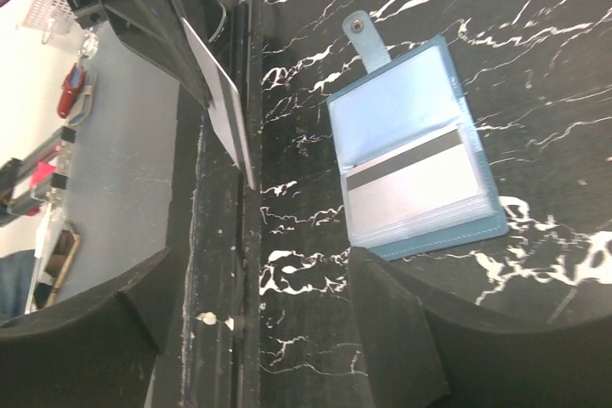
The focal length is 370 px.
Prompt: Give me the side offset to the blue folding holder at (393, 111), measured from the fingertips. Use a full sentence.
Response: Relative to the jaws, the side-to-side position of the blue folding holder at (393, 111) is 10.6cm to the right.

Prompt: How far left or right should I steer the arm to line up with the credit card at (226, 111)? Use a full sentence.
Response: The off-center distance of the credit card at (226, 111) from the gripper centerline is 1.4cm to the left.

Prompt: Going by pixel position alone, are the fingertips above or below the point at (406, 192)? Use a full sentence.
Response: In the image, the fingertips are below the point at (406, 192).

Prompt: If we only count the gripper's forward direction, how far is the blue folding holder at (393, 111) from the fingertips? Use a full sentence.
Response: The forward offset of the blue folding holder at (393, 111) from the gripper's fingertips along the approach axis is 15.5cm.

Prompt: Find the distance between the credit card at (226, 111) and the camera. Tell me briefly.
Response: The credit card at (226, 111) sits 20.1cm from the camera.

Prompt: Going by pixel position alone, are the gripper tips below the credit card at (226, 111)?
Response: Yes.

